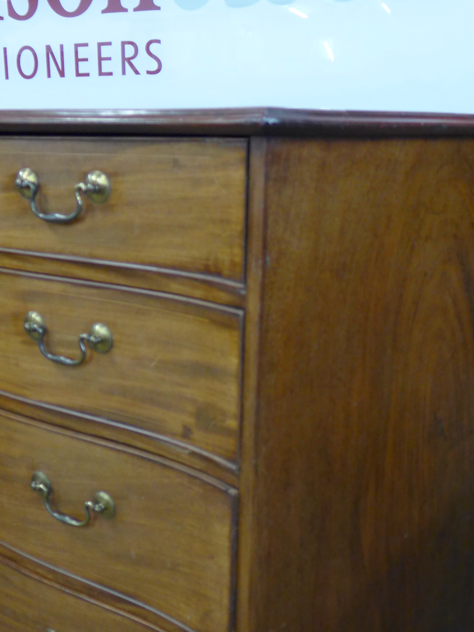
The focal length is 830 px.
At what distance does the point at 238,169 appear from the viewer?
799 mm

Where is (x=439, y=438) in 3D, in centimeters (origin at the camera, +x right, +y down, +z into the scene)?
(27, 16, 112)

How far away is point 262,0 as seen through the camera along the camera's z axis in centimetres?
196

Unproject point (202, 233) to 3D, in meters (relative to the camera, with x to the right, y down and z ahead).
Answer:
(-0.04, -0.08, 0.84)

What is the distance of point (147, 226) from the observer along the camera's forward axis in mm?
883

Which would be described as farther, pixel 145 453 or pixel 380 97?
pixel 380 97

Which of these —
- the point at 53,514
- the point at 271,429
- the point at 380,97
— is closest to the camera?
the point at 271,429

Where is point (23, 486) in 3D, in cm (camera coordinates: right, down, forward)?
(-29, 23, 111)

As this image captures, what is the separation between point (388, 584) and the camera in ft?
3.62

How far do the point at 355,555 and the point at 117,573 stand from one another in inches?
11.9

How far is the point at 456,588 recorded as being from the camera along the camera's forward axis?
1.24m

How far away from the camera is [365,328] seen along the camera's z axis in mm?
952

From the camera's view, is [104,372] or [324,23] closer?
[104,372]

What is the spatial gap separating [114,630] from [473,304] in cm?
63

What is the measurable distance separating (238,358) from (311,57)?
1.27 metres

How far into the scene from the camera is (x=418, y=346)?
1.04 m

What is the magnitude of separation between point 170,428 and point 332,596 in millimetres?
309

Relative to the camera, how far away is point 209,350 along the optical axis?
87 centimetres

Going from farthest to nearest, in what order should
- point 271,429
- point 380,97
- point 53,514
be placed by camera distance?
1. point 380,97
2. point 53,514
3. point 271,429

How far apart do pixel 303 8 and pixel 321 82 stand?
0.52ft

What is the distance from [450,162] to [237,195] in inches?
12.5

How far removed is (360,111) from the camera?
0.86 meters

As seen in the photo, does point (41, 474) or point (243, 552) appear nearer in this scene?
point (243, 552)
